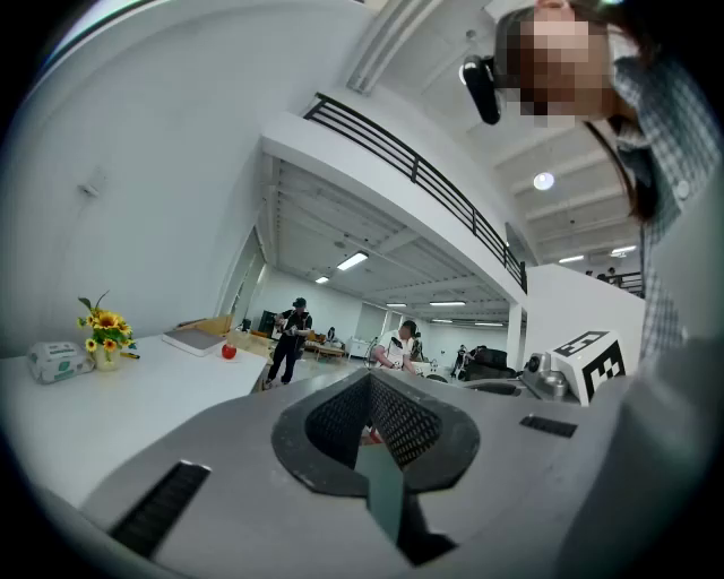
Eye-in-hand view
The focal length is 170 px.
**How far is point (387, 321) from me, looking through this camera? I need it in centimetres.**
585.3 centimetres

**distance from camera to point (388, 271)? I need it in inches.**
164.6 inches

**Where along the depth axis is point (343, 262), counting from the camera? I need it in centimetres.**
340.8 centimetres

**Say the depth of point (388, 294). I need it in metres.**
5.263 metres

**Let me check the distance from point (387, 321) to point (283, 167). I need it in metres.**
5.230 metres

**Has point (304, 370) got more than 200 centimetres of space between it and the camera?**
yes

